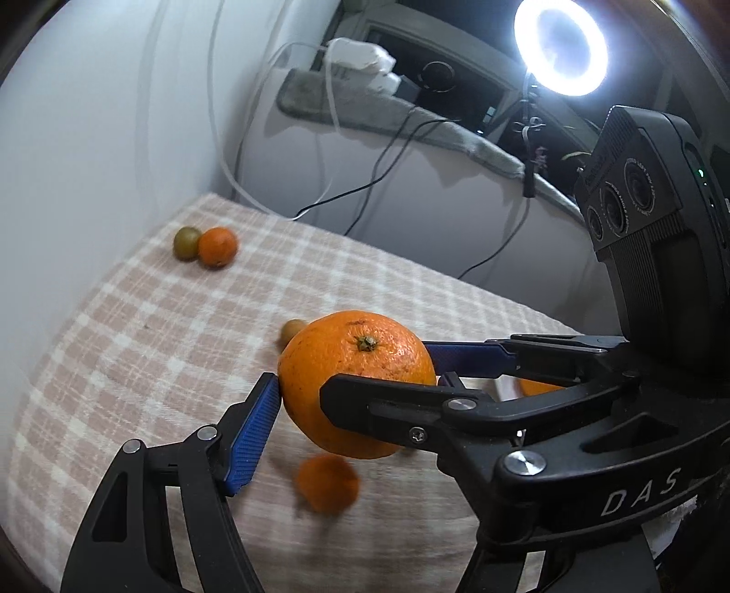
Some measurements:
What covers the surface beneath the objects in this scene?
A beige and white checked cloth.
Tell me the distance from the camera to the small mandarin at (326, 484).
4.8 inches
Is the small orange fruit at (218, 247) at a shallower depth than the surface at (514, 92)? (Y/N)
Y
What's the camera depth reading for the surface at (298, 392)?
4.1 inches
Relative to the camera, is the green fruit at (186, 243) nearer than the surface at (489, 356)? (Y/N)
N
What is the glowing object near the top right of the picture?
It is an illuminated ring light.
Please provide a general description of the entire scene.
A black gripper marked "DAS" holds a large orange fruit above a surface covered with a checked cloth. Several smaller round fruits, orange and greenish in colour, rest on the cloth. Pale walls, loose cables, a window and a lit ring light are visible in the background.
